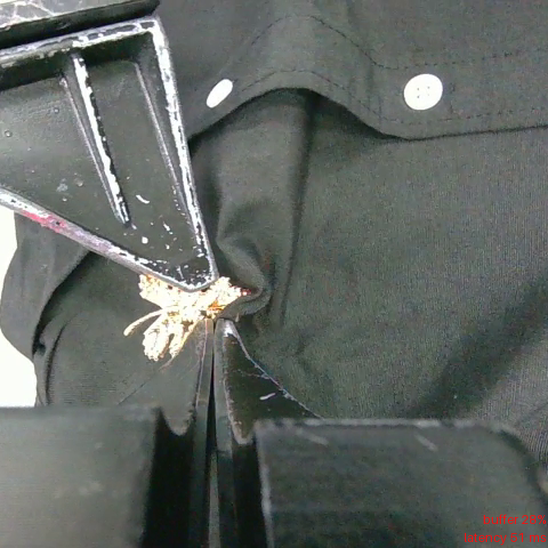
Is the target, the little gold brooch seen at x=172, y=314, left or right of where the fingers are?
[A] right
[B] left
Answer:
B
